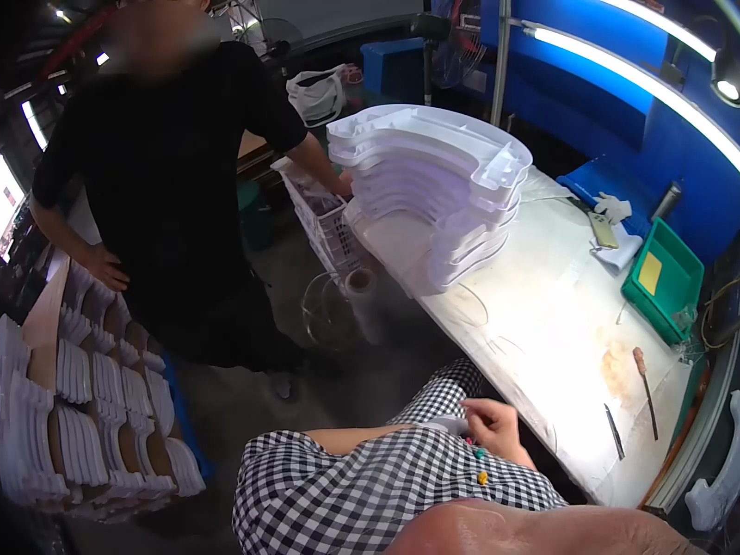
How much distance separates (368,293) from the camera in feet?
3.360

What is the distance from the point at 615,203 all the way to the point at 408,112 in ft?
2.643

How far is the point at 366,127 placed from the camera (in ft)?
1.661

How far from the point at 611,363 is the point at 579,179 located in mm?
710

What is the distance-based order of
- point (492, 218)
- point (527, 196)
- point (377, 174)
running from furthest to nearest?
point (527, 196)
point (377, 174)
point (492, 218)

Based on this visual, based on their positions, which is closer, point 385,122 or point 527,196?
point 385,122

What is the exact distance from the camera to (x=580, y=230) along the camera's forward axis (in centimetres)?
68.5

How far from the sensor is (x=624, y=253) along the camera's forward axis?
589mm

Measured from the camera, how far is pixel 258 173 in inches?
67.37

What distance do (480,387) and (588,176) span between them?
2.964ft

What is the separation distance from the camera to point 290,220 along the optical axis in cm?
167.8

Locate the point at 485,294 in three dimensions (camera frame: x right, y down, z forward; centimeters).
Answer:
(26.8, 3.9, 62.7)

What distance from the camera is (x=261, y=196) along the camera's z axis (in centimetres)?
174.8

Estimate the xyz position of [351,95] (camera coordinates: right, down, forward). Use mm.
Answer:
(-102, -871, 1164)

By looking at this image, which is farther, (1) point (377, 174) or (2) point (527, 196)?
(2) point (527, 196)

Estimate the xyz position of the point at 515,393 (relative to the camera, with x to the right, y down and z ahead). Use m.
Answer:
(0.295, 0.239, 0.496)

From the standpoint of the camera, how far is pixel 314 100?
1083mm

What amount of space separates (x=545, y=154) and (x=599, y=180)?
28.40 inches

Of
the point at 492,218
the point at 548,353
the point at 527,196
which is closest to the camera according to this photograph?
the point at 492,218

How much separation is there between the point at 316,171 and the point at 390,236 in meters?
0.266

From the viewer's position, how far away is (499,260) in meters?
0.664

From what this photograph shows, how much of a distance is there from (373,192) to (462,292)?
33.6 cm
